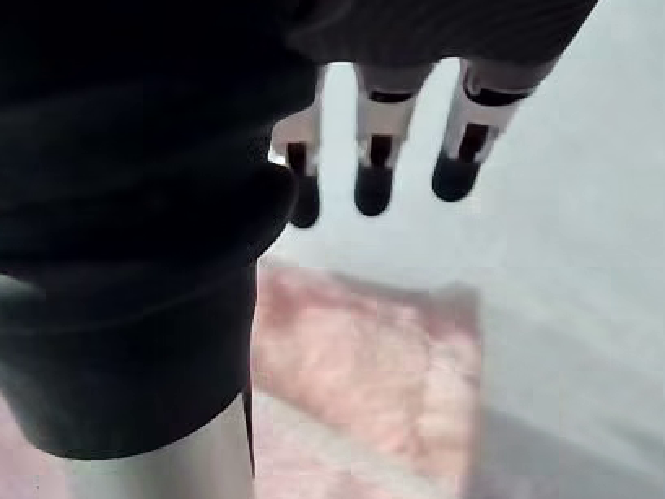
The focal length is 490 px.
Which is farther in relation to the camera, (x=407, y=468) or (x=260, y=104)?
(x=407, y=468)

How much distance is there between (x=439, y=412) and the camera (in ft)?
0.649

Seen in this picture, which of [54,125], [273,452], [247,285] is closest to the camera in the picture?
[54,125]

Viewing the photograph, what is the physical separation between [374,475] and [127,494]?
0.138m

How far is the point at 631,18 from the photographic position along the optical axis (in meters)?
0.268

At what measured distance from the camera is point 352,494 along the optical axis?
0.185 meters

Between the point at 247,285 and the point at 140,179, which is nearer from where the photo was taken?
the point at 140,179

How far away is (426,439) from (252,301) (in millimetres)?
144

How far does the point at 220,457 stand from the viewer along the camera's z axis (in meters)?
0.076

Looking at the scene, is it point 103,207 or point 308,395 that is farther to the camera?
point 308,395

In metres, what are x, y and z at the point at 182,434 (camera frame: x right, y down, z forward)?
(-0.021, 0.026, 0.069)

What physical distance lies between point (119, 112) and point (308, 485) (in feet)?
0.563

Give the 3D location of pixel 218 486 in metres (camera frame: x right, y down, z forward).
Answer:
(-0.018, 0.038, 0.078)

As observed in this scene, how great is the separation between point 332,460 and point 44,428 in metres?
0.142

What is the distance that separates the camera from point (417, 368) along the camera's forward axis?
0.662 ft

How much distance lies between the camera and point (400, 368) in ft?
0.660

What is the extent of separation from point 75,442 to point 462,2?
85 mm

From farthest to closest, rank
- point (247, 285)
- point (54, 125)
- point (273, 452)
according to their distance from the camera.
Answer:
point (273, 452) → point (247, 285) → point (54, 125)

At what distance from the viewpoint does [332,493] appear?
18.5 centimetres

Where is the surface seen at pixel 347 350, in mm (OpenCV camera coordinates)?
(6, 41, 201)

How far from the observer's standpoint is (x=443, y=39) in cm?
8.7

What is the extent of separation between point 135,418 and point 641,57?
0.987 ft

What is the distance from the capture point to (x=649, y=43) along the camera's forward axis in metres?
0.265
